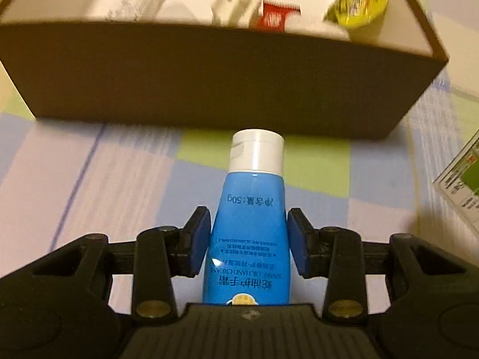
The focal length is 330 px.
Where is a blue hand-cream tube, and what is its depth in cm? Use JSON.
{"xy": [247, 270], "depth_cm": 12.7}
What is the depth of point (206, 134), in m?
0.279
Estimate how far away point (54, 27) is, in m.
0.175
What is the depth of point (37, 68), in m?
0.205
